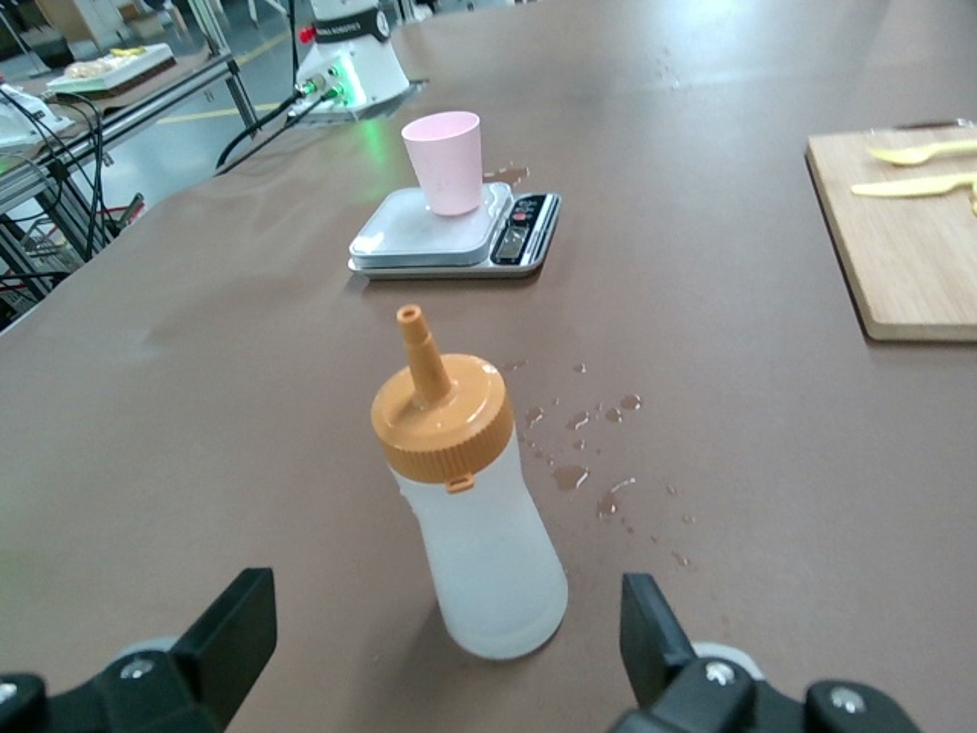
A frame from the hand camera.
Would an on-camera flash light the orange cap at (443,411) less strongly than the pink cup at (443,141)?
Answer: no
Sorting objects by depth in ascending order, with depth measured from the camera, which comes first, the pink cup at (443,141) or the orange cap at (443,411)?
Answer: the orange cap
